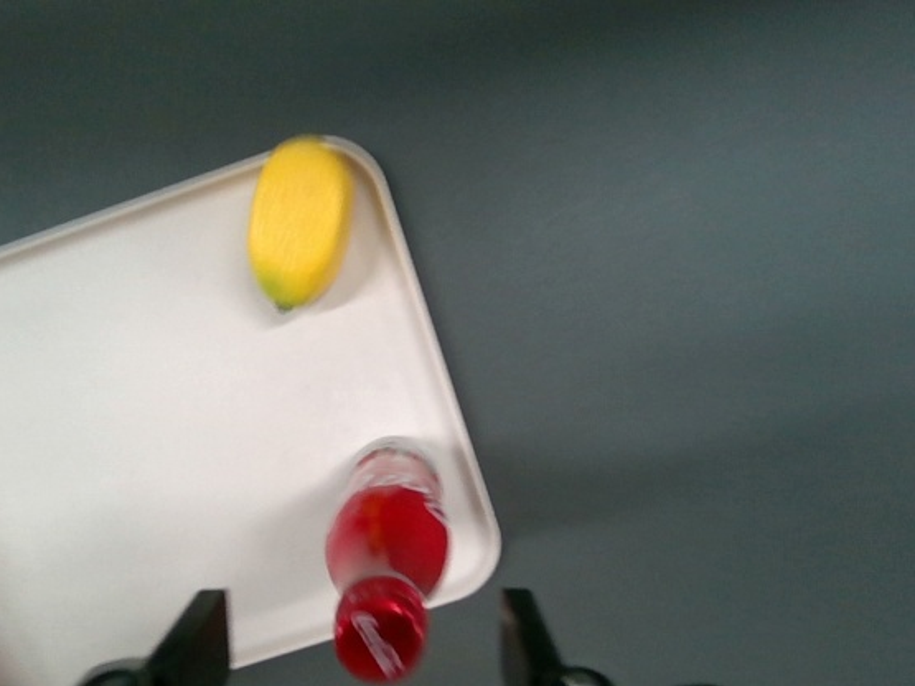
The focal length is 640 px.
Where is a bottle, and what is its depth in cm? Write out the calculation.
Location: (386, 540)
Edge pixels: (327, 545), (440, 574)
Apparent size = sqrt((440 - 327)^2 + (574 - 545)^2) = 117 px
Physical size ≈ 4.9 cm
Distance = focal length * physical size / apparent size = 640 * 4.9 / 117 = 26.8 cm
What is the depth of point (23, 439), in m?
0.37
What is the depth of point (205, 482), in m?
0.37
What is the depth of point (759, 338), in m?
0.36
